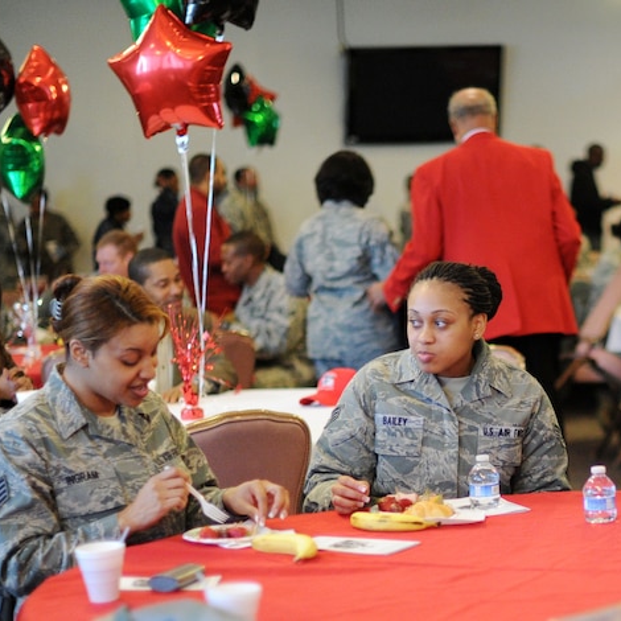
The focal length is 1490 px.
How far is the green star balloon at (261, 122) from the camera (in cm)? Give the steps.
Endpoints: (261, 96), (261, 147)
Real span ≈ 36.5 cm
Apparent span = 147 - 96 = 51 px
Depth = focal length · real span / apparent span = 1490 · 36.5 / 51 = 1066.4 cm
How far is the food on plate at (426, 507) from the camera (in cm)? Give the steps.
Endpoints: (403, 513), (455, 513)
Real span ≈ 10.2 cm
Apparent span = 455 - 403 = 52 px
Depth = focal length · real span / apparent span = 1490 · 10.2 / 52 = 292.3 cm
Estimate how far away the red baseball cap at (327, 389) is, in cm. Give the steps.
Endpoints: (299, 403), (356, 370)
Real span ≈ 21.7 cm
Apparent span = √((356 - 299)² + (403 - 370)²) = 66 px
Depth = focal length · real span / apparent span = 1490 · 21.7 / 66 = 489.9 cm
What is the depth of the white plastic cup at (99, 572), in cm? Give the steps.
Endpoints: (100, 540), (100, 604)
Real span ≈ 9.7 cm
Apparent span = 604 - 540 = 64 px
Depth = focal length · real span / apparent span = 1490 · 9.7 / 64 = 225.8 cm
